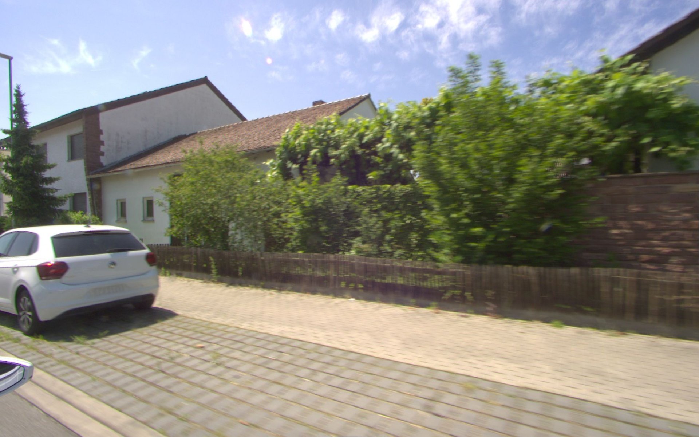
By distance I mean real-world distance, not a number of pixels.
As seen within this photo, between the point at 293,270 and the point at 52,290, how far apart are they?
12.6ft

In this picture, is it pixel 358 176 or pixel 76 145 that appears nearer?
pixel 358 176

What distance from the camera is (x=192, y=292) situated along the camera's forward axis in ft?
23.9

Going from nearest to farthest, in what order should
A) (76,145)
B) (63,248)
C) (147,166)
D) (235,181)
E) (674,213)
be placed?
(63,248) → (674,213) → (235,181) → (147,166) → (76,145)

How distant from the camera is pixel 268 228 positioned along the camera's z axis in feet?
27.1

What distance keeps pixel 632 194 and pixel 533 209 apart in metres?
1.91

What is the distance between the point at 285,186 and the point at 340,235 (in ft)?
7.53

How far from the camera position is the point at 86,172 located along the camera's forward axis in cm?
1809

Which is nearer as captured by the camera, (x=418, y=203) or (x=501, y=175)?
(x=501, y=175)

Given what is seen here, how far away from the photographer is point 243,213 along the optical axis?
8486mm

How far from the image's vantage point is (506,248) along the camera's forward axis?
5.54 metres

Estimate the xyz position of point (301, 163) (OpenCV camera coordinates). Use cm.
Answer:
(-138, -168, 1012)

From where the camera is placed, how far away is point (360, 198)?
8.03 meters

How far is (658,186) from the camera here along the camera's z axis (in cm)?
573

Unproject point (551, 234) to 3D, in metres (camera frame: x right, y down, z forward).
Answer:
(3.16, 0.14, 5.62)

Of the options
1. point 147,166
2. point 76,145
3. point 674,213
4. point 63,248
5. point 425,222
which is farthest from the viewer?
point 76,145

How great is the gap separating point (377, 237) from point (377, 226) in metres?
0.40

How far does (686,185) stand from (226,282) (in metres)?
8.80

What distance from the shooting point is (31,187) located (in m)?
14.1

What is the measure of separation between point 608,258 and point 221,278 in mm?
7936

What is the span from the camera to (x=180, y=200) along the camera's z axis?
1039 centimetres

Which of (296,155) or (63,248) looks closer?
(63,248)

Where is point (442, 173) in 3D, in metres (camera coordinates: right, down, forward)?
(1.55, -0.82, 5.98)
